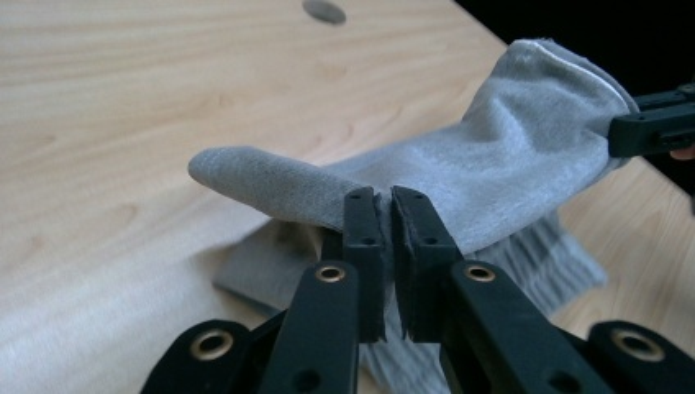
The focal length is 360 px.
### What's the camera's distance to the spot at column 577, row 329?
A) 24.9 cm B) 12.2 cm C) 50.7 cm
A

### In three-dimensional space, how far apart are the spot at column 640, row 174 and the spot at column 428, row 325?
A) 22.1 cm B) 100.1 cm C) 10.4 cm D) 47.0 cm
D

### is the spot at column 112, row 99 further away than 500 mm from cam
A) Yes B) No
B

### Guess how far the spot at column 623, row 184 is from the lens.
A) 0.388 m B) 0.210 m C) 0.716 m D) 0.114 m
A

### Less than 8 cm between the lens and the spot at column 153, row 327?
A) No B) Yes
A

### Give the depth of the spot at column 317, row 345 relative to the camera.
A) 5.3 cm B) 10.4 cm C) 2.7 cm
A

